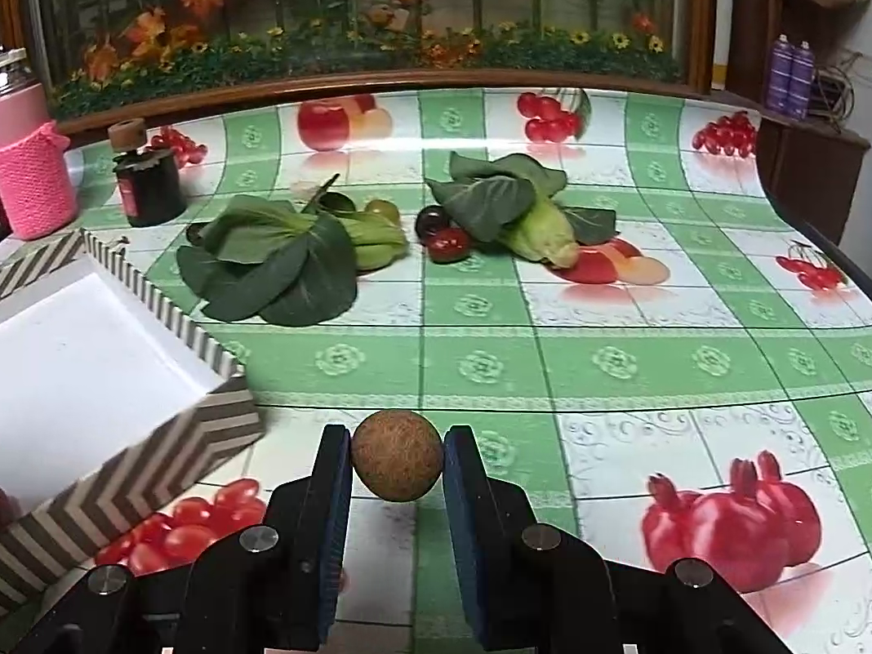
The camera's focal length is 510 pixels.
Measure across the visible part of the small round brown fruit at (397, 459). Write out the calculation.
True size ≈ 2.3 cm
Endpoints: (397, 409), (397, 502)
Size in the image = 502 - 409 = 93 px
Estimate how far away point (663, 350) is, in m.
0.237
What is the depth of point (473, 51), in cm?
106.5
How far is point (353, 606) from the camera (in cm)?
14.4
